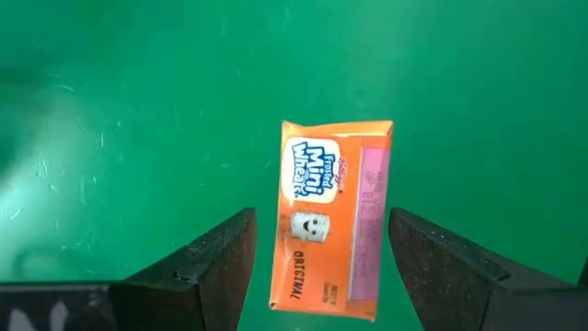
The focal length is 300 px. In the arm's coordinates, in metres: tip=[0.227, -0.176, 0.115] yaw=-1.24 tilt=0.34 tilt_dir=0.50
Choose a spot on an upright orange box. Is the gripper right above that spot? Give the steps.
Upright orange box: pixel (333, 221)
Spot straight below the gripper: (324, 220)
Error right in the picture: about 0.003 m
Error up in the picture: about 0.000 m
Picture right, in the arm's axes = (cos(yaw), sin(yaw)) = (cos(-1.24), sin(-1.24)) = (0.325, -0.946)
Picture up, in the arm's axes = (-sin(yaw), cos(yaw)) = (0.946, 0.325)
Move = error right * picture right + error up * picture up = 0.003 * (0.325, -0.946) + 0.000 * (0.946, 0.325) = (0.001, -0.003) m
Target = tip + move = (0.227, -0.176) + (0.001, -0.003) = (0.228, -0.179) m
Length of the move = sqrt(0.001^2 + (-0.003)^2) = 0.003 m
Lined up (within 0.02 m)? 0.003 < 0.02, so yes
